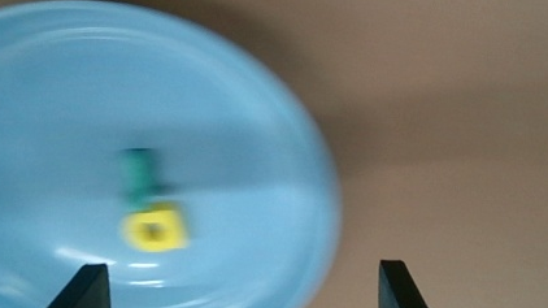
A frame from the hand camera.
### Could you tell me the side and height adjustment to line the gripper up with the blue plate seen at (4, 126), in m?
0.115 m to the left, then 0.039 m up

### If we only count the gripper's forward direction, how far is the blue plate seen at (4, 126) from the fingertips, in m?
0.068 m

